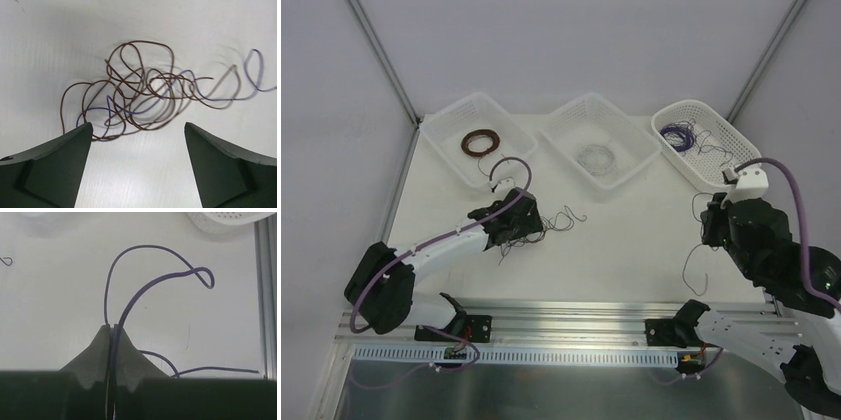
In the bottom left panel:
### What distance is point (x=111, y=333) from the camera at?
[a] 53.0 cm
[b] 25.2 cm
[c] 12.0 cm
c

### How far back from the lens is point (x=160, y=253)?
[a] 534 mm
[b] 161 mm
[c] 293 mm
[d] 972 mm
a

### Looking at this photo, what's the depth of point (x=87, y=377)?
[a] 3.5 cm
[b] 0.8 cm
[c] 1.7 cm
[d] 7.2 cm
d

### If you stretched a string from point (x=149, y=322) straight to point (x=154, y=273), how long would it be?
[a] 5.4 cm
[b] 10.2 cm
b

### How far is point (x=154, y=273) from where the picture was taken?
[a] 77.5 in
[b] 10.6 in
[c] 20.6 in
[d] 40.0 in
c

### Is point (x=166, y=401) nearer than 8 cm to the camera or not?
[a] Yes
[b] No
a

